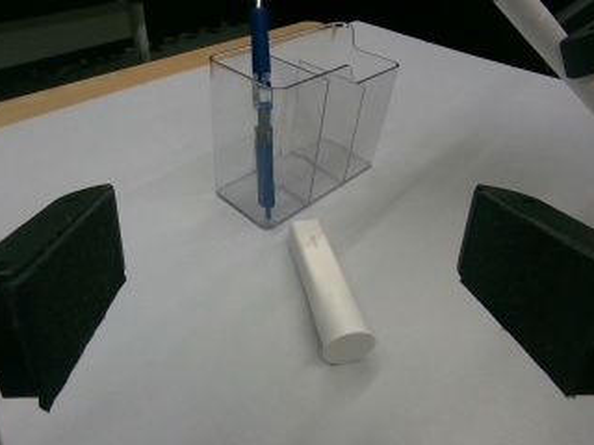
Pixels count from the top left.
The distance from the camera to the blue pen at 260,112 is 22.5cm.
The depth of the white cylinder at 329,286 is 21.7cm.
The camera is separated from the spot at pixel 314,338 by 21.8cm.
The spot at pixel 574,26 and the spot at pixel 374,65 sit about 12.5cm from each other.
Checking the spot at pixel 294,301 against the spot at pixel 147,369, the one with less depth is the spot at pixel 147,369.
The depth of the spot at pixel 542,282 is 7.9cm.
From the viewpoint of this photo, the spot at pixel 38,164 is 31.2cm away.
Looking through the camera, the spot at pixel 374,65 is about 30.5cm away.
